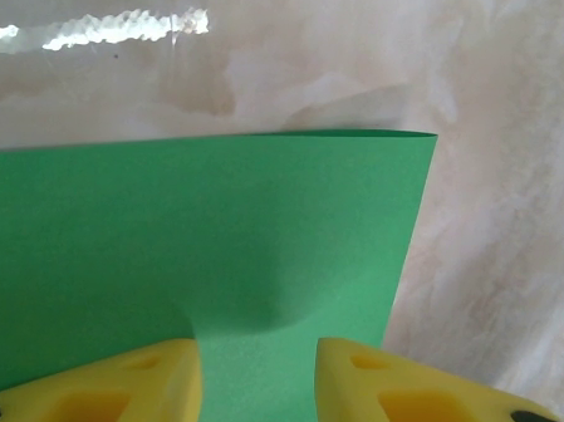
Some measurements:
Operator: the 3d offset from hand to the flat green sheet located at [156, 238] in hand frame
Answer in a sentence.
Robot: Travel 1.6 cm to the left, 2.9 cm up and 0.2 cm back.
